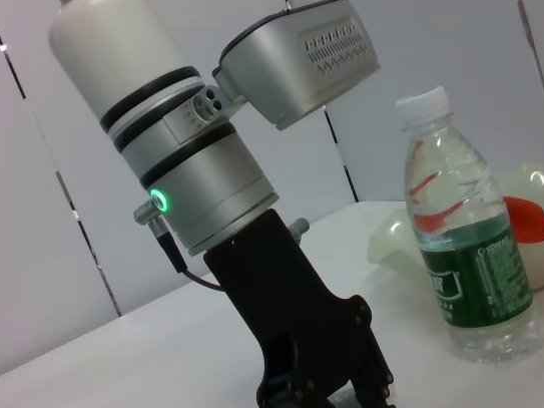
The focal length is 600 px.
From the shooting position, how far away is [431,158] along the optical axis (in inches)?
14.55

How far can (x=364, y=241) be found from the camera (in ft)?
2.463

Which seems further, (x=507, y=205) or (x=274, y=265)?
(x=507, y=205)

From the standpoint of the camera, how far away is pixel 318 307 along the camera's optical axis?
12.14 inches

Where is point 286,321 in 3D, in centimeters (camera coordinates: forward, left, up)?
(30.2, -0.7, -5.8)

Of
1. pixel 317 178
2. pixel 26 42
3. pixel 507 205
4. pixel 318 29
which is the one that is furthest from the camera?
pixel 317 178

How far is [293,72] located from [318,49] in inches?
0.79

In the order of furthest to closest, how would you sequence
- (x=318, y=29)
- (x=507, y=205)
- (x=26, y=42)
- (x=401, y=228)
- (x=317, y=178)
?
(x=317, y=178) > (x=26, y=42) > (x=401, y=228) > (x=507, y=205) > (x=318, y=29)

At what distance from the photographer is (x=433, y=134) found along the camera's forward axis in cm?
36.8

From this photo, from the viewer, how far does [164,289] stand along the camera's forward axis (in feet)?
2.880

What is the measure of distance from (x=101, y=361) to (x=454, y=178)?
1.540 ft

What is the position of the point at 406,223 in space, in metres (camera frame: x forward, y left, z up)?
(0.581, -0.129, -0.018)

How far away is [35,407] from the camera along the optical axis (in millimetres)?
616

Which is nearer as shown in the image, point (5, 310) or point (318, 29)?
point (318, 29)

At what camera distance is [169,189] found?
0.307m

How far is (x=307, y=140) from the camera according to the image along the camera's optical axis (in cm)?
93.8

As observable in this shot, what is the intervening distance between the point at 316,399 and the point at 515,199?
267mm

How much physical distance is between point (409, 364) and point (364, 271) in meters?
0.224

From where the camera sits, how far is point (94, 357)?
70.2 cm

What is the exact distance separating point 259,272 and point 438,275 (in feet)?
0.462

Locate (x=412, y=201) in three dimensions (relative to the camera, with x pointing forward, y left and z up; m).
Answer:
(0.386, -0.090, 0.001)

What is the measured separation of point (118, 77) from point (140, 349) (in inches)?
17.11

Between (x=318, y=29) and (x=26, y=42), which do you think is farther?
(x=26, y=42)
